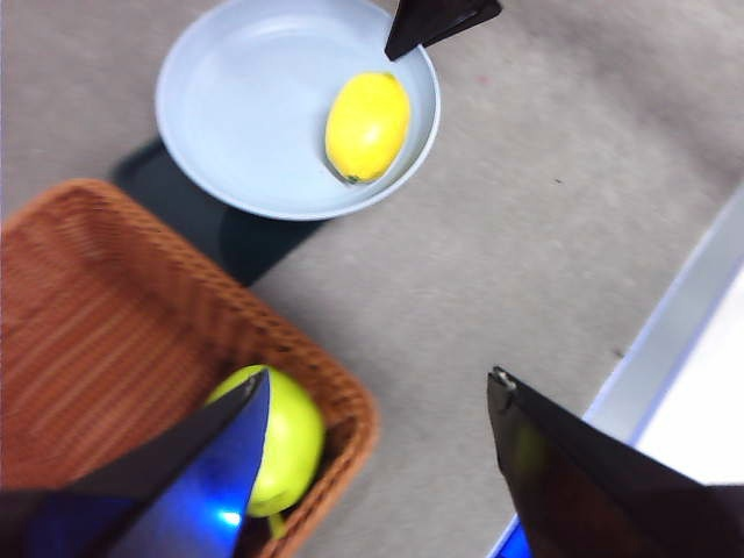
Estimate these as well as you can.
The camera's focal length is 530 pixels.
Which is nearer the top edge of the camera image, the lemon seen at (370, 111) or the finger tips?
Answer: The lemon seen at (370, 111) is nearer the top of the camera image than the finger tips.
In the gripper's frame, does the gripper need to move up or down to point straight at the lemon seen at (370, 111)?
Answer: Go up.
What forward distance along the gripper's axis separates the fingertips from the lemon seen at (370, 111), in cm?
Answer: About 33.5 cm along the axis.
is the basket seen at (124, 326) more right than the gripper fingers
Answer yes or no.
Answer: no
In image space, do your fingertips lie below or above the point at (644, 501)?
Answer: The fingertips appear above the point at (644, 501) in the photo.
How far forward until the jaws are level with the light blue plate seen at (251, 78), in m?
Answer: That'd be 0.418 m.
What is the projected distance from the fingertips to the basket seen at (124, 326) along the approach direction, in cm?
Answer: Around 24.3 cm to go.
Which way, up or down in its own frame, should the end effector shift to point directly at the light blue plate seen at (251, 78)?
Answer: Move the gripper up.
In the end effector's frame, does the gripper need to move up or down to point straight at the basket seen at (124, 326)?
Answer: It's down.
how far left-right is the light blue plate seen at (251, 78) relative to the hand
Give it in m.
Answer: Maybe 0.121 m left.
